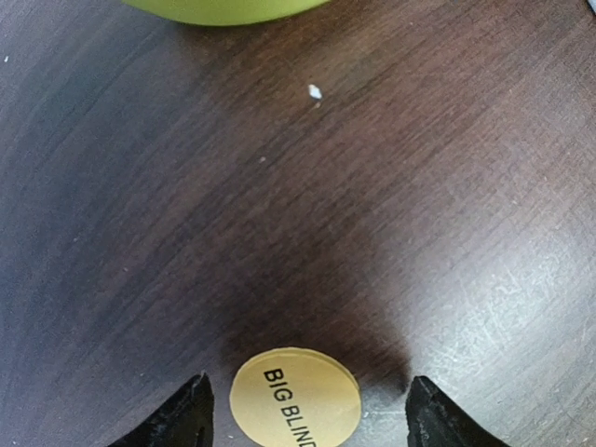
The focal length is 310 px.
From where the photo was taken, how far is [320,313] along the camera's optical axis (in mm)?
99

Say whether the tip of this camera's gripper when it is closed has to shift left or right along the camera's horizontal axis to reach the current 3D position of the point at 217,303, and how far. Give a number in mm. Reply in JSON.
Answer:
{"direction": "left", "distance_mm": 31}

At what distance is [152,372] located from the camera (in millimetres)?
107

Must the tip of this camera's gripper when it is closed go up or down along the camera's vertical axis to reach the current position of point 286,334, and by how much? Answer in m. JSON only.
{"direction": "up", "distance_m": 0.019}

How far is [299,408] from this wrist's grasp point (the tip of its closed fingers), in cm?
1.2

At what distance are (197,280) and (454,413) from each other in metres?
0.089

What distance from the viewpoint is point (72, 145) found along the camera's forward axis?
101 mm

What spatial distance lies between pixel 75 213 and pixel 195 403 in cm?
8.8

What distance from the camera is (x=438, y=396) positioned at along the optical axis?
7.6cm

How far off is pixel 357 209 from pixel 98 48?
12.5cm

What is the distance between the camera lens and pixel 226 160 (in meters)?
0.097

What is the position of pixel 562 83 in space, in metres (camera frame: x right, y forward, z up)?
(0.098, 0.083, 0.057)

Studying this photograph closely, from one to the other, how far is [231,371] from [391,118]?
0.102 meters

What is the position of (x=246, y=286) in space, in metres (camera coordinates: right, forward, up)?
(-0.019, 0.100, -0.017)

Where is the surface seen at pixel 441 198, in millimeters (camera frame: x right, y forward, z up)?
(43, 92, 11)

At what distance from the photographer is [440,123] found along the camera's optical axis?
0.090 metres

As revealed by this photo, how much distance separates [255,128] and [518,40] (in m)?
0.103

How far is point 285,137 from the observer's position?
3.72 inches

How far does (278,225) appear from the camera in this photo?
0.319 feet

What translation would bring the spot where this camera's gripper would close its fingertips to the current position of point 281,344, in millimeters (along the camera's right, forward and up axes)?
(-9, 8, 16)

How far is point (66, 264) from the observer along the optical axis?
0.350 ft

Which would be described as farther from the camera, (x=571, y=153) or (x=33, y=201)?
(x=33, y=201)

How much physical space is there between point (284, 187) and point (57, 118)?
10.8cm
